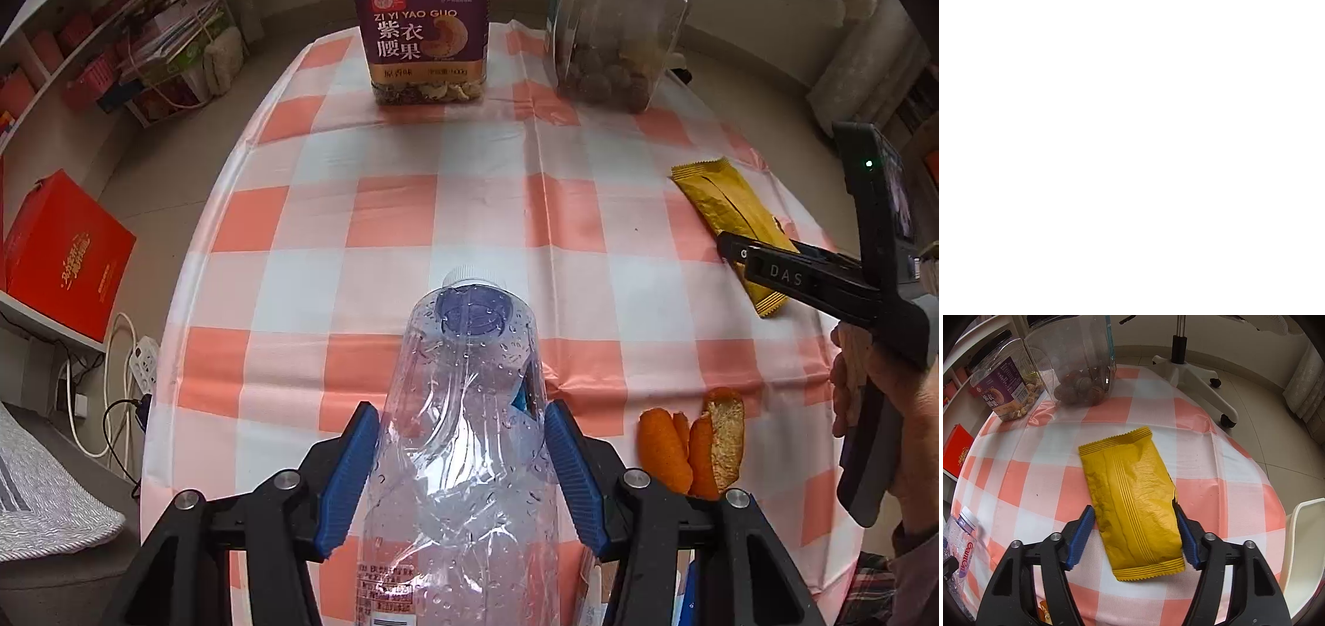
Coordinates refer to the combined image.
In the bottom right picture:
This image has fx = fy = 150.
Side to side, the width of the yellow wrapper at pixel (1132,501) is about 0.065 m.
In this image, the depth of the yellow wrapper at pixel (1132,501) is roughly 0.101 m.
